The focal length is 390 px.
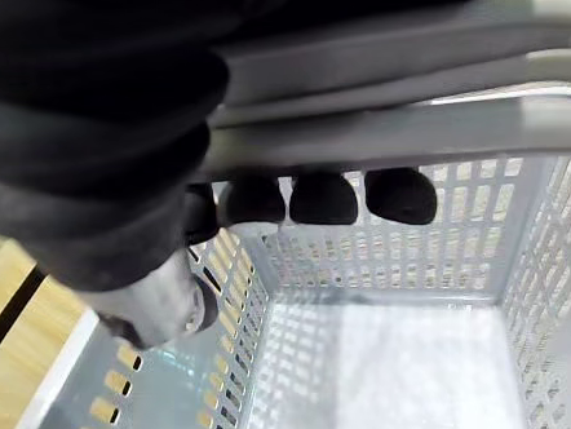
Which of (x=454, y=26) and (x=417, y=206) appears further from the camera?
(x=417, y=206)

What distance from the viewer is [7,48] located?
0.129 ft

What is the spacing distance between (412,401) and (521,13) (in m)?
0.317

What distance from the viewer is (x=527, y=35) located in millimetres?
67

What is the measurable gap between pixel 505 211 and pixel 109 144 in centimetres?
29.6

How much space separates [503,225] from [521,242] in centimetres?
1.9

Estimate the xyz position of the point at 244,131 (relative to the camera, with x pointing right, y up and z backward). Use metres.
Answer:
(-0.009, 0.018, -0.085)

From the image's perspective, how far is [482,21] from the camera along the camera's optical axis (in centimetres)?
6.6

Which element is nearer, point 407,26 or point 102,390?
point 407,26

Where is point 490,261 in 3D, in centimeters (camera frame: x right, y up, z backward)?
(16.0, -3.8, -32.5)

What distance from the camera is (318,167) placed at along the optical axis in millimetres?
87

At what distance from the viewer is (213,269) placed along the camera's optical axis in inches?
12.51

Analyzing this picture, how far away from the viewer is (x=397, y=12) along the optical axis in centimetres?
6.7

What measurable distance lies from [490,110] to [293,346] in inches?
12.99

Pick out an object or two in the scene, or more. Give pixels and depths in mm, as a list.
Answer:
- handle (450, 91): 75 mm

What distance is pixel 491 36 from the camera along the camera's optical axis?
67 millimetres

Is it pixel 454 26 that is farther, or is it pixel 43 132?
pixel 454 26

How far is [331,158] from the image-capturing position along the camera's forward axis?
8.4 cm
